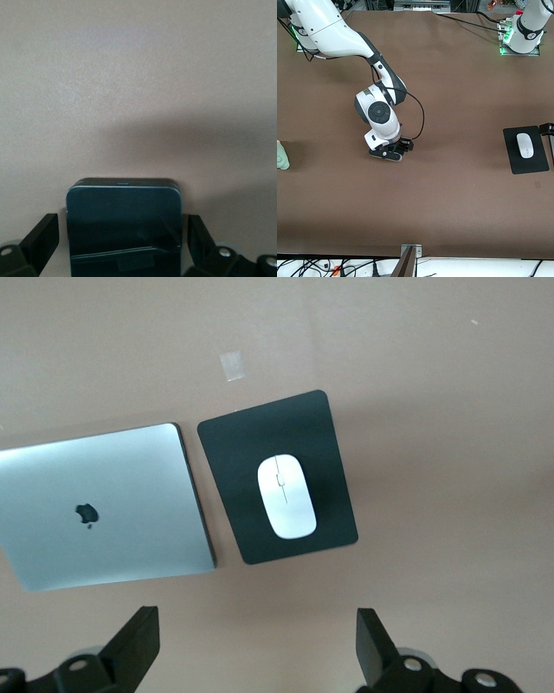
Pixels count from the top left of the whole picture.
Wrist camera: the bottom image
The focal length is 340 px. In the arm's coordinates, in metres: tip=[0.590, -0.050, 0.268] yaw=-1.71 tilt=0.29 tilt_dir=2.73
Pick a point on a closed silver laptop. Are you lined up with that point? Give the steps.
Closed silver laptop: pixel (96, 507)
Where the gripper would land: (288, 461)
Offset right in the image ≈ -0.258 m
Offset up in the image ≈ -0.062 m
Image right, in the arm's axes = (cos(yaw), sin(yaw)) = (cos(-1.71), sin(-1.71)) = (-0.139, -0.990)
Image up, in the arm's axes = (-sin(yaw), cos(yaw)) = (0.990, -0.139)
Move = offset right × image right + offset up × image up = -0.258 × (-0.139, -0.990) + (-0.062) × (0.990, -0.139) = (-0.026, 0.264) m
Target = tip + move = (0.590, -0.050) + (-0.026, 0.264) = (0.564, 0.214) m
Length of the move = √((-0.026)² + 0.264²) = 0.265 m
Lined up (within 0.02 m)? 0.265 ≥ 0.02, so no
